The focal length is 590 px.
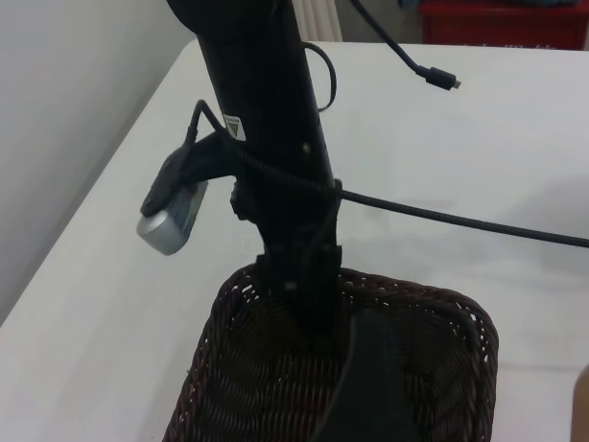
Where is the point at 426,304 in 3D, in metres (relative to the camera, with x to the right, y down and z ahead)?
(0.101, 0.064, 0.449)

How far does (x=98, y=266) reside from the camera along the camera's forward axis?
0.72m

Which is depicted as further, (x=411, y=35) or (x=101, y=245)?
(x=411, y=35)

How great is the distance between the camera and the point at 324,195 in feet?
1.32

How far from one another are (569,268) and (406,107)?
1.025 ft

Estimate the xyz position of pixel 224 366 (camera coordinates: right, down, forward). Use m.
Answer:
(-0.056, 0.118, 0.476)

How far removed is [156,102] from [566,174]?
58.2cm

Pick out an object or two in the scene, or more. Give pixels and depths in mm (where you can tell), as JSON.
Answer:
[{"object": "red box", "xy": [507, 22], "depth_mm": 1379}, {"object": "plug", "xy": [440, 80]}, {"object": "black basket", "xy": [440, 372], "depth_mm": 486}]

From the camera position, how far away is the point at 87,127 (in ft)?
2.85

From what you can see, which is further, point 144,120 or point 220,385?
point 144,120

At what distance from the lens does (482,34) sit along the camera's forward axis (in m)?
1.43

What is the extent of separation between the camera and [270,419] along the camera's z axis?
50.3cm

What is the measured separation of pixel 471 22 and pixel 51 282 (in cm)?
115.0

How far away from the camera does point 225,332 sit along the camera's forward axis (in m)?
0.48

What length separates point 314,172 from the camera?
1.285 feet

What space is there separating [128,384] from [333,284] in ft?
0.89

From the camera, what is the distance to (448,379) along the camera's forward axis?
18.37 inches

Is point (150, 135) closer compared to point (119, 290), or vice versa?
point (119, 290)
